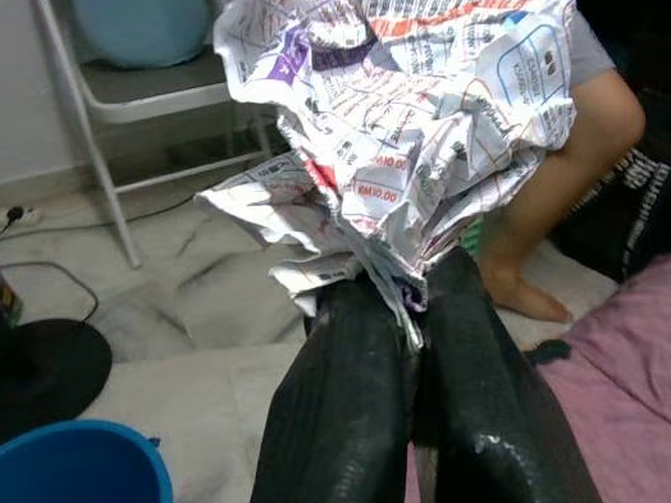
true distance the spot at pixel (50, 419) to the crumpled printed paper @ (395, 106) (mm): 1014
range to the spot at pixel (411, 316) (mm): 74
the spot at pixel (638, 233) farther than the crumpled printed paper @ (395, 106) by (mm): 962
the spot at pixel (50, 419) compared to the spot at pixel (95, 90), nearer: spot at pixel (50, 419)
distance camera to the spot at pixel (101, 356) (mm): 1008
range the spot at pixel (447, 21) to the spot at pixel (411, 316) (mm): 66
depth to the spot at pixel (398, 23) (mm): 109
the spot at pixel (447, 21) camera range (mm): 106
